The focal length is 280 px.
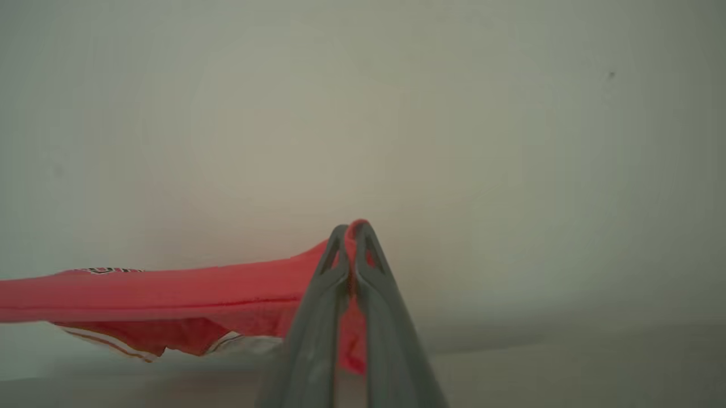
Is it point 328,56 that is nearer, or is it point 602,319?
point 328,56

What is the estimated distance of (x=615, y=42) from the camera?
0.220m

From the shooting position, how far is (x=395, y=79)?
0.816 ft

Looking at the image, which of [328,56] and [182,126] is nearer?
[328,56]

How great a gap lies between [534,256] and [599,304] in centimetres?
11.5

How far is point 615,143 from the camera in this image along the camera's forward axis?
257 mm

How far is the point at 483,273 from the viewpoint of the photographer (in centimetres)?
33.0

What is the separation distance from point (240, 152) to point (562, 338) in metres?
0.460

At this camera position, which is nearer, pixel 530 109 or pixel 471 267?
pixel 530 109

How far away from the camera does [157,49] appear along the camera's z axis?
0.888ft

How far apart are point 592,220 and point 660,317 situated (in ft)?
0.607

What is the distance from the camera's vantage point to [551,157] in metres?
0.269

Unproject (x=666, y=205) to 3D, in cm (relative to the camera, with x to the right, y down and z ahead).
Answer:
(31.8, -2.0, 27.6)

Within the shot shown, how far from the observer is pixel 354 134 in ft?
0.900

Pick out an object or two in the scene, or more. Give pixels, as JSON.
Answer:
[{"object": "garment", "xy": [169, 294]}]

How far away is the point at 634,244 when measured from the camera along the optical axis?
297 millimetres

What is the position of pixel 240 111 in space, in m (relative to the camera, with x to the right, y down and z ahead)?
(-0.122, -0.113, 0.274)

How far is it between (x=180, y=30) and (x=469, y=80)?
282mm
